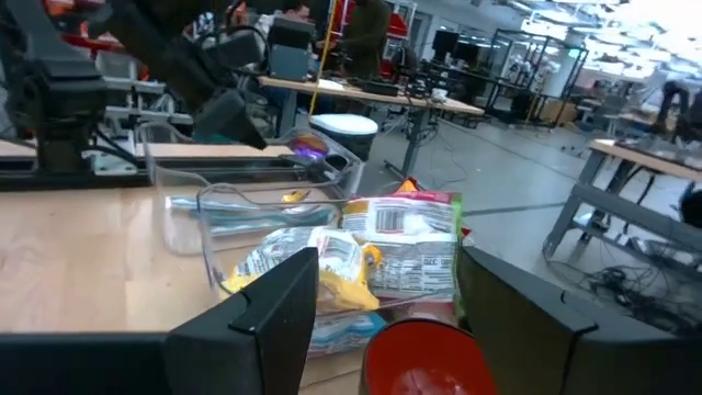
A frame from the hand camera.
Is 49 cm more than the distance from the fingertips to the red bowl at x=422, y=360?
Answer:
Yes
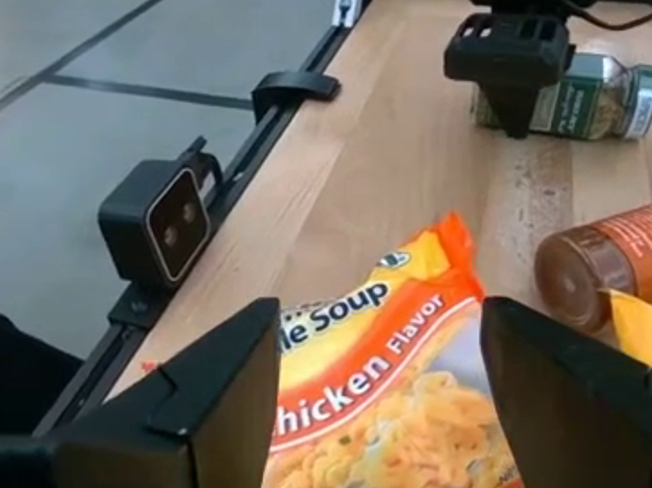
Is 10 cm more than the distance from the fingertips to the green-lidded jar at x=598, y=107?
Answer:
No
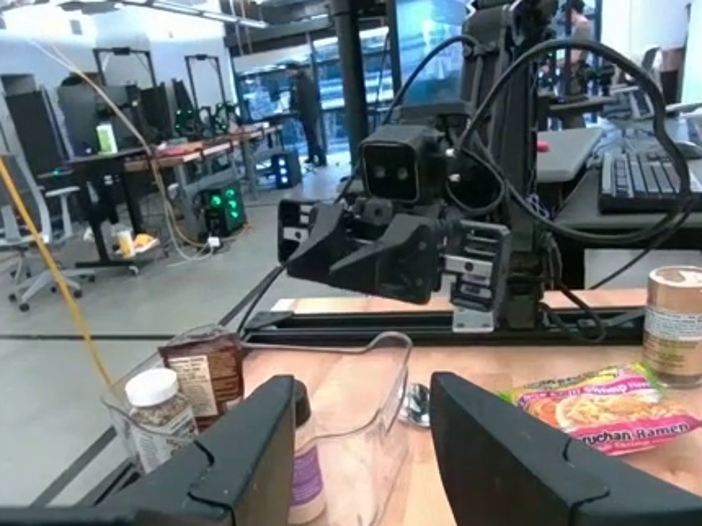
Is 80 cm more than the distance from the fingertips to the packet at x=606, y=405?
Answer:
Yes
